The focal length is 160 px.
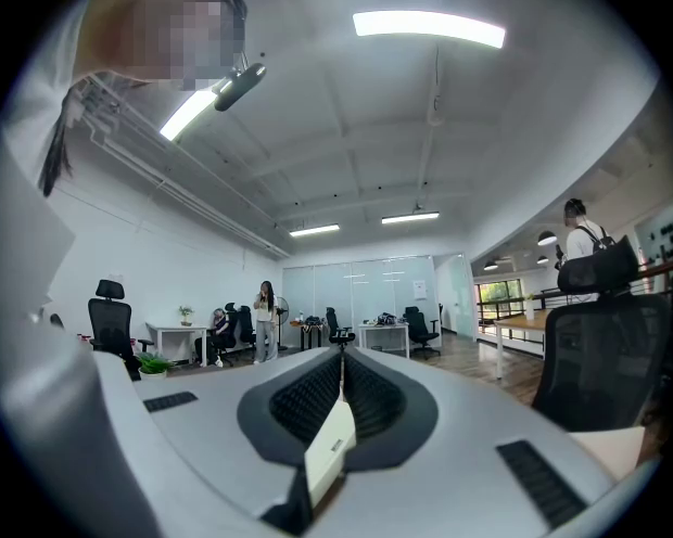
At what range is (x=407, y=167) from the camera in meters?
2.844

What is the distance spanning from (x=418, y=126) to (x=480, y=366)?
395.5 centimetres

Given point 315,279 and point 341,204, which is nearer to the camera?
point 341,204

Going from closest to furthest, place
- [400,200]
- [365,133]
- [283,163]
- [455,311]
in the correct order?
[365,133] < [283,163] < [400,200] < [455,311]

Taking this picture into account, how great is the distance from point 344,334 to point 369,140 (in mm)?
3867

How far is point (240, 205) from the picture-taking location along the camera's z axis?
3.595m

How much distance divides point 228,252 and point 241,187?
1.539 m

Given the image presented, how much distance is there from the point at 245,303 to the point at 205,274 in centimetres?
122.0

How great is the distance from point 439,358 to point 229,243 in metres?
5.074

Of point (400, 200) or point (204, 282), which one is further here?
point (400, 200)

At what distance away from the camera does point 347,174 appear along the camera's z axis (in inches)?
123.48

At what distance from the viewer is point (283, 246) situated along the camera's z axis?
5.120 m

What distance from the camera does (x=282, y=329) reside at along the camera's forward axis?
14.539 ft

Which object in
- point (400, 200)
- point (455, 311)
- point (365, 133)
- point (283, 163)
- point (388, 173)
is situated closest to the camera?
point (365, 133)

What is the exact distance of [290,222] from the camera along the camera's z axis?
4684 mm

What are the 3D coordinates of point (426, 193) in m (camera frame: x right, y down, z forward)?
(2.007, -1.702, 3.208)

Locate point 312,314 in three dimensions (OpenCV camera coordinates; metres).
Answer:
(-0.680, 1.251, 4.446)

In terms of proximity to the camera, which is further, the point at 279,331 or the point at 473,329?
the point at 279,331

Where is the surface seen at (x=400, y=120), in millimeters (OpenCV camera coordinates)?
(980, -2332, 1940)

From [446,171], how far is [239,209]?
4.826 meters

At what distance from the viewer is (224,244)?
10.910ft

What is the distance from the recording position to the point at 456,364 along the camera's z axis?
2.101 meters

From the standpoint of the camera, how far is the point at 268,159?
8.734ft
